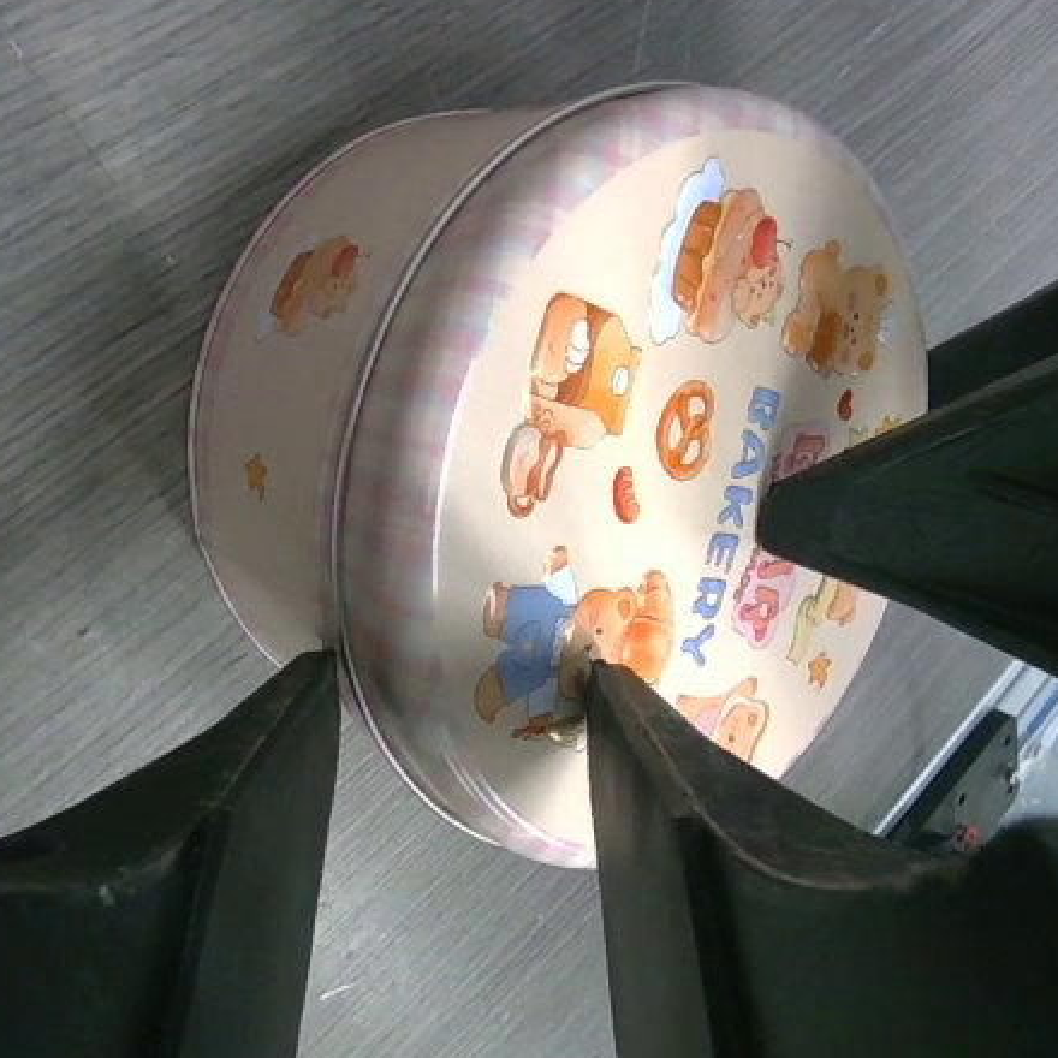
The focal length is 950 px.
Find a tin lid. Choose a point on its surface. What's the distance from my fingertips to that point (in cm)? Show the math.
Where the fingertips would meet: pixel (455, 674), depth ≈ 14.9 cm
Tin lid: pixel (664, 311), depth ≈ 13.9 cm
Forward = object depth − fingertip depth = 13.9 − 14.9 = -1.0 cm
Right of the fingertips ≈ 3.1 cm
Down from the fingertips ≈ -5.5 cm
Distance = √(forward² + right² + down²) = √((-1.0)² + 3.1² + (-5.5)²) = 6.4 cm
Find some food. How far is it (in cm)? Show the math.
Position in the image: (691, 407)
Opposite edges: (681, 480), (687, 384)
Apparent size = √((687 − 681)² + (480 − 384)²) = 96 px
True size ≈ 1.5 cm
Depth = focal length × true size ÷ apparent size = 950 × 1.5 ÷ 96 = 14.8 cm
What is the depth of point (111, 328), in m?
0.161
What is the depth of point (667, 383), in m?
0.143
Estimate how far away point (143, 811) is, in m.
0.084
